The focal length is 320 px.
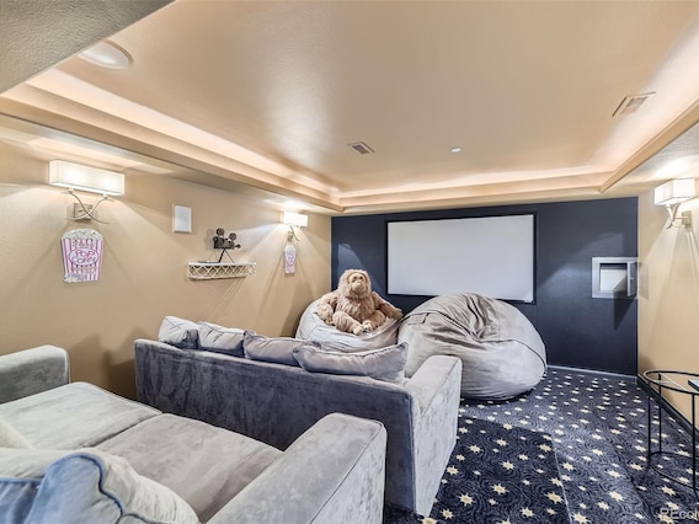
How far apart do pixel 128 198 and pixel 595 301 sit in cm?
512

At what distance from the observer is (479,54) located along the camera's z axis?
1.68 m

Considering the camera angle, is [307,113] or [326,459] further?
[307,113]

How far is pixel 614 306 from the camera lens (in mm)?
3894

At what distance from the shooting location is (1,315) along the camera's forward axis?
1997 mm

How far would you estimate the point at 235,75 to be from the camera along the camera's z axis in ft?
6.16

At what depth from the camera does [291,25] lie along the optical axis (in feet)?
4.84

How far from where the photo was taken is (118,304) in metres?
2.60

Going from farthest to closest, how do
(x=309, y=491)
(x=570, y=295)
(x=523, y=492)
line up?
(x=570, y=295) > (x=523, y=492) > (x=309, y=491)

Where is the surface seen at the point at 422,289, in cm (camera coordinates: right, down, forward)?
(113, 43, 501)

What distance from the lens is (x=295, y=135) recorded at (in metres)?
2.80

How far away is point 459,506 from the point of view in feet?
5.94

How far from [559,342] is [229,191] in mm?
4414

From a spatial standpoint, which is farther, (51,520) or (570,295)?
(570,295)

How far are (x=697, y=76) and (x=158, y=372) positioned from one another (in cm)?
387

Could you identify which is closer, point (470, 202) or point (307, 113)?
point (307, 113)

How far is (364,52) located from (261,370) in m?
1.86

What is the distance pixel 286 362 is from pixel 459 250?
3.53 metres

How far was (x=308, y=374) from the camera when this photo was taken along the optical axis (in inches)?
71.9

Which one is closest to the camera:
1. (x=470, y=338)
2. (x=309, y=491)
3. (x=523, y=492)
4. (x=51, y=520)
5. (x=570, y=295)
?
(x=51, y=520)

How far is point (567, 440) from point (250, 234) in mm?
3635

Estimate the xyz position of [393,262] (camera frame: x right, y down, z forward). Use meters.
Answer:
(0.70, 0.01, 5.24)

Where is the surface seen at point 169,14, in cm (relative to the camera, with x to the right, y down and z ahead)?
(-79, -108, 140)
